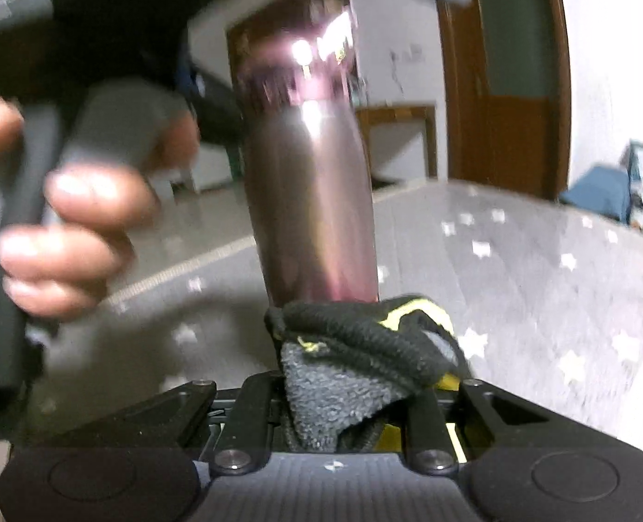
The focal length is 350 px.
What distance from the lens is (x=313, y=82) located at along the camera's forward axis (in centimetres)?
11.9

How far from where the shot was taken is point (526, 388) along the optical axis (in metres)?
0.175

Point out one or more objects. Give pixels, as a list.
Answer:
- bottle (311, 186)
- cloth (357, 353)

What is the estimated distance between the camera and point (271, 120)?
0.124 metres

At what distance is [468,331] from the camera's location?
236mm

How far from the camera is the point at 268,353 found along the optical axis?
24.7cm
